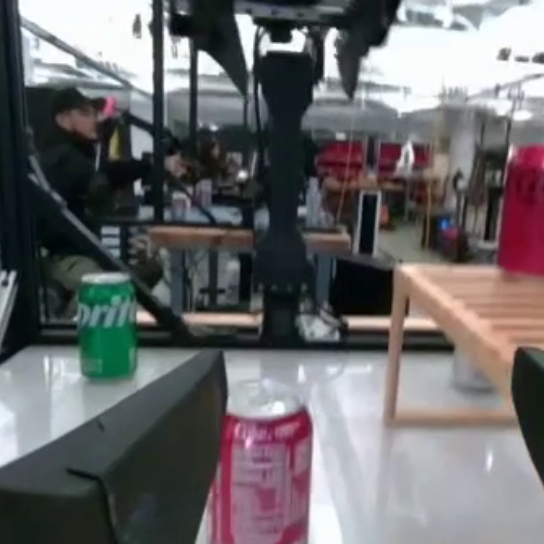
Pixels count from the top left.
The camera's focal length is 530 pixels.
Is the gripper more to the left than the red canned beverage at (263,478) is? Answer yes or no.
No.
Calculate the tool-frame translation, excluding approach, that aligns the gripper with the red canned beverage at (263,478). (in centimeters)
Left: 4.4 centimeters, down: 15.3 centimeters.
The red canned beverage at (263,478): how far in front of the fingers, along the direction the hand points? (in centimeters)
15.3 centimeters.
